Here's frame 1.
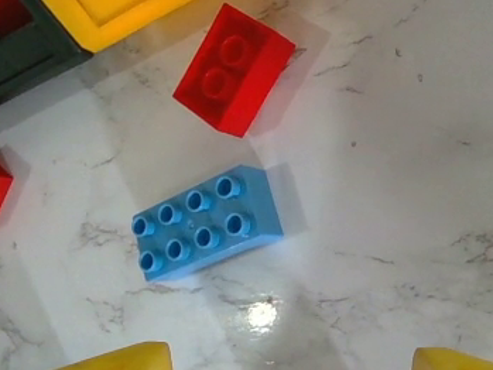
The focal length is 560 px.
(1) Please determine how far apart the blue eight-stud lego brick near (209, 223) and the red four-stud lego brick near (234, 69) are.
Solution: 7 cm
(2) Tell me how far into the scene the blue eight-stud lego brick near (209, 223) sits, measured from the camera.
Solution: 24 cm
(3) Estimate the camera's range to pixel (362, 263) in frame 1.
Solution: 22 cm
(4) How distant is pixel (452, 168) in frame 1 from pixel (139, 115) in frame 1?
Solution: 16 cm
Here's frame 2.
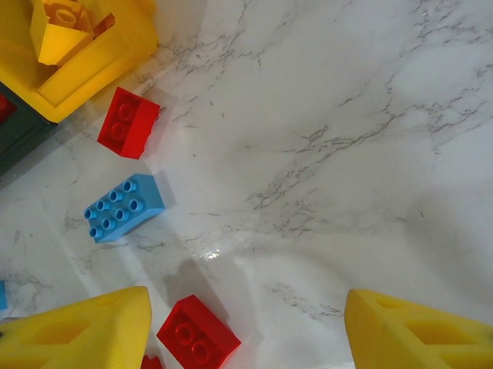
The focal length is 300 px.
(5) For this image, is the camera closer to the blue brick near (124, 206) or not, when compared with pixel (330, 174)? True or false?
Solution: False
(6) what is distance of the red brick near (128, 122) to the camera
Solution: 24 cm
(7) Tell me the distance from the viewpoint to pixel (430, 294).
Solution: 16 cm
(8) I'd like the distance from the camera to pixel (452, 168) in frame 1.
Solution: 20 cm
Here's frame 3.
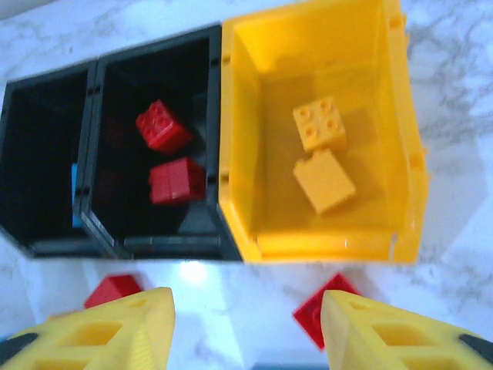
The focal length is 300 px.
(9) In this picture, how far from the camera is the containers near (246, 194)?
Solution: 22 cm
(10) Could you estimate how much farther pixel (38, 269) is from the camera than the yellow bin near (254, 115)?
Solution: 10 cm
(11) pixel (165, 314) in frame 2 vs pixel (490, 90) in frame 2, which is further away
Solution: Pixel (165, 314) in frame 2
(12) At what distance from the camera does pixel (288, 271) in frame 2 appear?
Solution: 19 cm
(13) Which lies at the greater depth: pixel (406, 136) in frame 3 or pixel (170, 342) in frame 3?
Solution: Pixel (406, 136) in frame 3
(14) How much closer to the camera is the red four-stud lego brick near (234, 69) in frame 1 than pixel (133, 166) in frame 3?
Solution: 5 cm
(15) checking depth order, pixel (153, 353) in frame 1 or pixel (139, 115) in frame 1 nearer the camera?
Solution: Pixel (153, 353) in frame 1
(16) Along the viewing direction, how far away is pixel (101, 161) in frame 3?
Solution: 25 cm
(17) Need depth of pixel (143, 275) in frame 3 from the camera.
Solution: 30 cm
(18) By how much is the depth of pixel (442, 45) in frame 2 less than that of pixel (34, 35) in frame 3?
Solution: 28 cm
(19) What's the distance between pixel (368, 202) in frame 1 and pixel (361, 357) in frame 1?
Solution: 6 cm
